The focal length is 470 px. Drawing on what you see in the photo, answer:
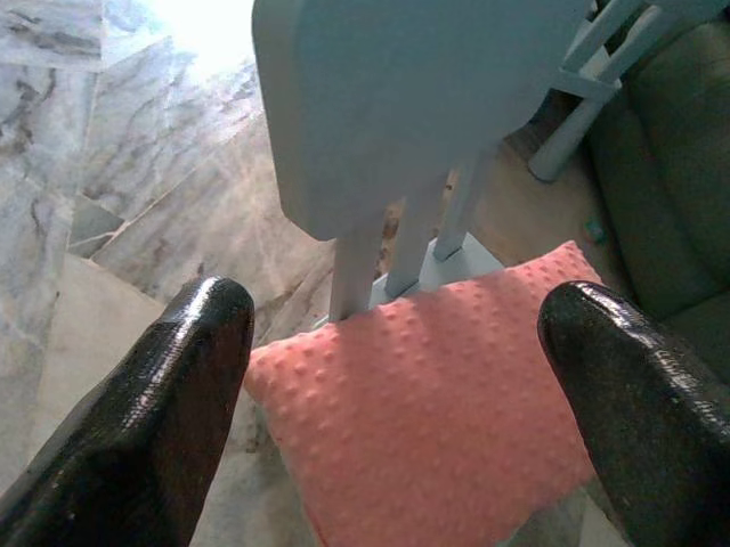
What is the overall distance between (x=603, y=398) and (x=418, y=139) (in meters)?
0.286

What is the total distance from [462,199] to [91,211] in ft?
2.133

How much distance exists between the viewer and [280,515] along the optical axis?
650 mm

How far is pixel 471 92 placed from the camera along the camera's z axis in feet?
1.175

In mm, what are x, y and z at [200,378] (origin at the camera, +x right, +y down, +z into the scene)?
(-26, 16, 72)

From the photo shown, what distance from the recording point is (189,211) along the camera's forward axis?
0.854m

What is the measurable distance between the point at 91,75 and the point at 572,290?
1130 mm

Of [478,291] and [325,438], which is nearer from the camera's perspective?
[325,438]

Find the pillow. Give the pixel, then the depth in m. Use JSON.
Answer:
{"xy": [444, 422], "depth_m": 0.383}

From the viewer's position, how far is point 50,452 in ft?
0.185

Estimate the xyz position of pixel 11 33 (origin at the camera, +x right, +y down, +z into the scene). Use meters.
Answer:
(-0.730, -0.495, 0.940)

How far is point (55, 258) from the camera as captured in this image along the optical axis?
29.28 inches

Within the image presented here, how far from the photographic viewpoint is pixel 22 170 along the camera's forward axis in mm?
800

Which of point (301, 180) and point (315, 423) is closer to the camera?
point (301, 180)

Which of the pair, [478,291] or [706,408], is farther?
[478,291]

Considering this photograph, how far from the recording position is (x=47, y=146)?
837 mm

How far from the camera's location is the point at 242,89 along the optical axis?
1.054m

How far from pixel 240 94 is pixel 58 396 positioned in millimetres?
719
